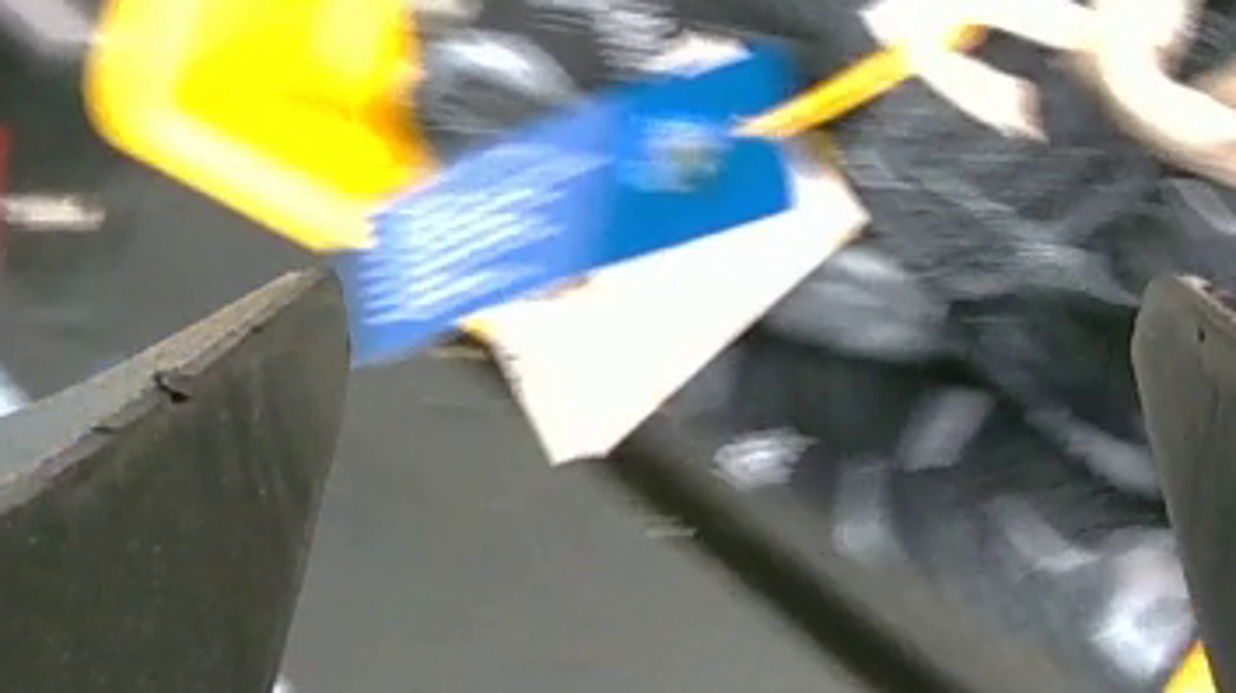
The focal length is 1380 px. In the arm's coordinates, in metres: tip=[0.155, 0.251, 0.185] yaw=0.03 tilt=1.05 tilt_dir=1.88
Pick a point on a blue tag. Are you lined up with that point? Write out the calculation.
Blue tag: pixel (632, 173)
Spot straight below the gripper: (1018, 290)
Offset right in the image: about -0.074 m
Offset up in the image: about 0.024 m
Image right, in the arm's axes = (cos(yaw), sin(yaw)) = (cos(0.03), sin(0.03)) = (1.000, 0.030)
Image up, in the arm's axes = (-sin(yaw), cos(yaw)) = (-0.030, 1.000)
Move = offset right * image right + offset up * image up = -0.074 * (1.000, 0.030) + 0.024 * (-0.030, 1.000) = (-0.075, 0.022) m
Goal = tip + move = (0.155, 0.251) + (-0.075, 0.022) = (0.080, 0.273) m
Distance to move = sqrt((-0.075)^2 + 0.022^2) = 0.078 m
Lined up (within 0.02 m)? 0.078 >= 0.02, so no
